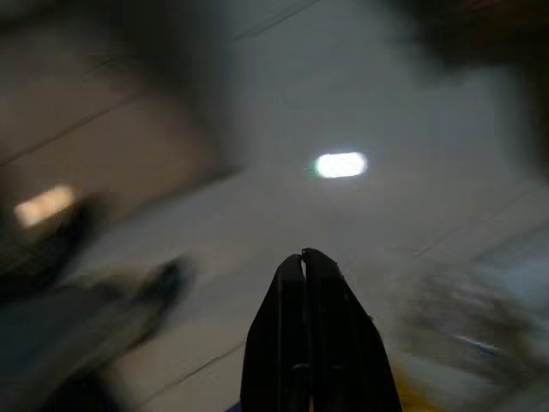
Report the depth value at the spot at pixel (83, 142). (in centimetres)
Approx. 81.4 cm
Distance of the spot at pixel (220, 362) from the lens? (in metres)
Approx. 0.745 m
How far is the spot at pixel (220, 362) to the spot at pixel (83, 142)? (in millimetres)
Approx. 597 mm
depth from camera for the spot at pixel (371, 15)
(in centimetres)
Approx. 85.6 cm
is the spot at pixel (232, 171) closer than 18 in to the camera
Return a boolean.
False
